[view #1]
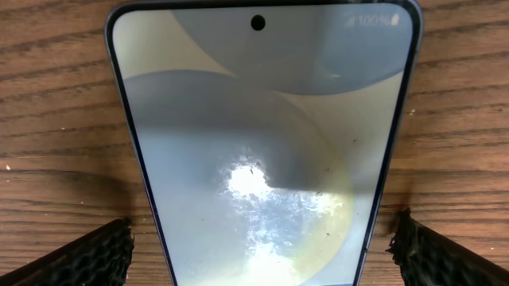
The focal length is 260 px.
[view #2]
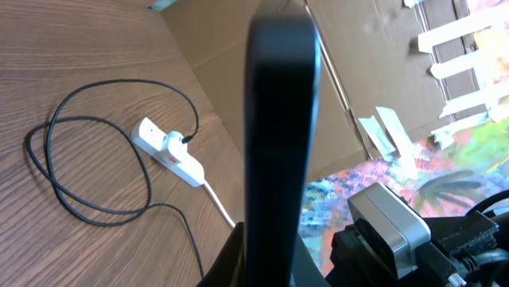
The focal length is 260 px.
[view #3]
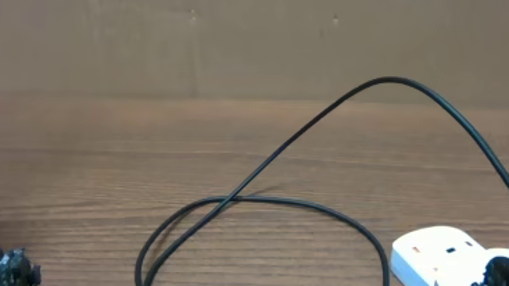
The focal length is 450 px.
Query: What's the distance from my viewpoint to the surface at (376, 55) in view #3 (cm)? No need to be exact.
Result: 59 cm
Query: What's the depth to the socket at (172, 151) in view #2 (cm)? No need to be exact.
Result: 52 cm
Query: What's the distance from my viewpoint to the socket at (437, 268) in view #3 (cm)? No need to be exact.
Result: 31 cm
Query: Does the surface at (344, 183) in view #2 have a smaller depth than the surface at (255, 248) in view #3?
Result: no
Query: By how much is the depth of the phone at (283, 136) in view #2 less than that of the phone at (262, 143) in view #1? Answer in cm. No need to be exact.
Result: 3 cm
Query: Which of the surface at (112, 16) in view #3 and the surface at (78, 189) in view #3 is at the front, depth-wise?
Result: the surface at (78, 189) in view #3
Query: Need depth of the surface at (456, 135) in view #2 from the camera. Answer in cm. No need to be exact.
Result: 94 cm
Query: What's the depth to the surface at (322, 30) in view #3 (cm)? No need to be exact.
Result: 58 cm
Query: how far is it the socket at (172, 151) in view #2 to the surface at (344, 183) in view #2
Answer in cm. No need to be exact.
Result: 77 cm
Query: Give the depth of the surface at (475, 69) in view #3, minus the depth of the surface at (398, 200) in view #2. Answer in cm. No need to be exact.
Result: 43 cm
